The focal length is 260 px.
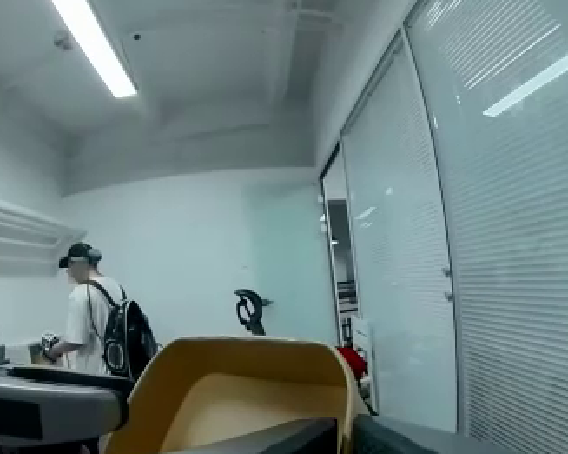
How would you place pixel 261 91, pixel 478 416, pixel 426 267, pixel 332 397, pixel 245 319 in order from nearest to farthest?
pixel 332 397, pixel 478 416, pixel 426 267, pixel 245 319, pixel 261 91

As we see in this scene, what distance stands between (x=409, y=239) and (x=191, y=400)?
120.4 cm

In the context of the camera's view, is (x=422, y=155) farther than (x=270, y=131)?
No

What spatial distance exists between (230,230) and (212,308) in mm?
844

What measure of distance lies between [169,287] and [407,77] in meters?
2.746

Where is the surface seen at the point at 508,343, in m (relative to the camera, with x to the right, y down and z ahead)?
(0.667, 0.330, 0.549)

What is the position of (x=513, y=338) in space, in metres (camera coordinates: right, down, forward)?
(0.666, 0.305, 0.532)

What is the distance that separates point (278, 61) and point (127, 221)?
226.6cm

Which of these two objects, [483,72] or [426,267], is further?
[426,267]

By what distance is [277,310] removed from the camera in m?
2.725

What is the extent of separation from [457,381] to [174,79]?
11.486ft

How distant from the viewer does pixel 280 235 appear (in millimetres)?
2909

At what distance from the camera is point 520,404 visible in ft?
1.497

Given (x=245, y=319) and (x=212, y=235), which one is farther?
(x=212, y=235)

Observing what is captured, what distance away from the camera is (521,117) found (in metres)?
0.532

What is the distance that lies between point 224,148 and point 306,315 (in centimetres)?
209.2

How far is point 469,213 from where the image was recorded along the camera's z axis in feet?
2.476

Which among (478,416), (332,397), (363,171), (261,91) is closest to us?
(332,397)

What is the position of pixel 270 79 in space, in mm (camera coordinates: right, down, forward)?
(-203, -1659, 2924)

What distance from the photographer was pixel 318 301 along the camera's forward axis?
9.084 ft

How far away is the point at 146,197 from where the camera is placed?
9.609 feet

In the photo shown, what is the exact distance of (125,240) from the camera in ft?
9.261

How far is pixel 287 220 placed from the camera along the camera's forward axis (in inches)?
116.37
